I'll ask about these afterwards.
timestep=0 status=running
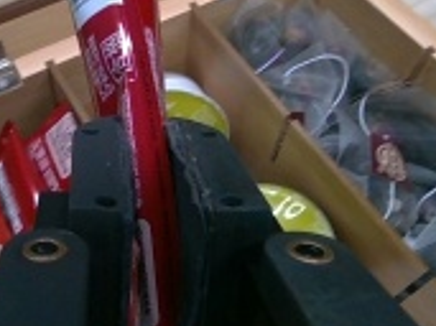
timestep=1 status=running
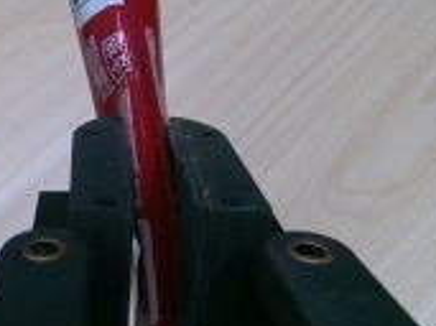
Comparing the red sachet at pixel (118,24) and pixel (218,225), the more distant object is the red sachet at pixel (118,24).
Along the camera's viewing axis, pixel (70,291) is 0.063m out.
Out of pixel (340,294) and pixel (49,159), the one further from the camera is pixel (49,159).
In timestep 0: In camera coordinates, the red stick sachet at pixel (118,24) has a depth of 0.107m.
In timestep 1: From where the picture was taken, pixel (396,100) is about 0.298m away.
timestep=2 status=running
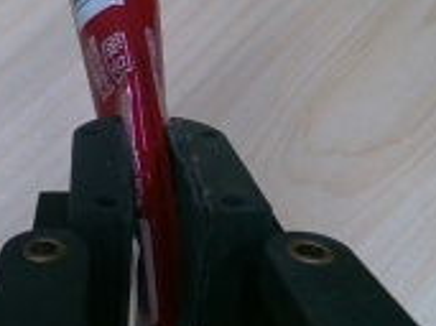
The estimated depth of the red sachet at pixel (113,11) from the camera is 0.108m.
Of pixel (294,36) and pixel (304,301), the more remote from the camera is pixel (294,36).
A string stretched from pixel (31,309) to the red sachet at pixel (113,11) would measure 0.067m.
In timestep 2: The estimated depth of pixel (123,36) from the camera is 0.107m.
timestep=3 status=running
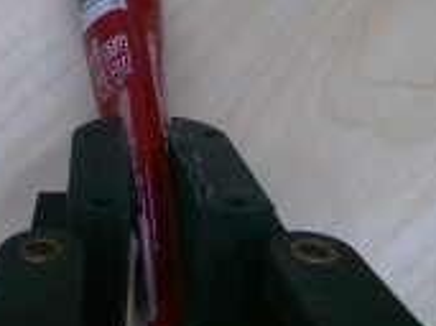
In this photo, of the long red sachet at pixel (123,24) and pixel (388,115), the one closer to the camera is the long red sachet at pixel (123,24).
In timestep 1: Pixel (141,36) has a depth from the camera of 0.109m.
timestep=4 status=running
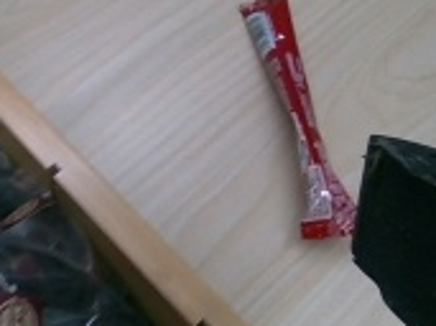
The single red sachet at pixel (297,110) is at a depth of 0.290m.
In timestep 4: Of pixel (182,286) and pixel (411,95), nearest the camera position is pixel (182,286).
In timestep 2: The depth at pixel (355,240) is 0.187m.
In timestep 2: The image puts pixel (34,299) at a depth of 0.061m.
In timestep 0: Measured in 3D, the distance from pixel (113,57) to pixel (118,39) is 0.004m.
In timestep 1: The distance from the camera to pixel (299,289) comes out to 0.070m.
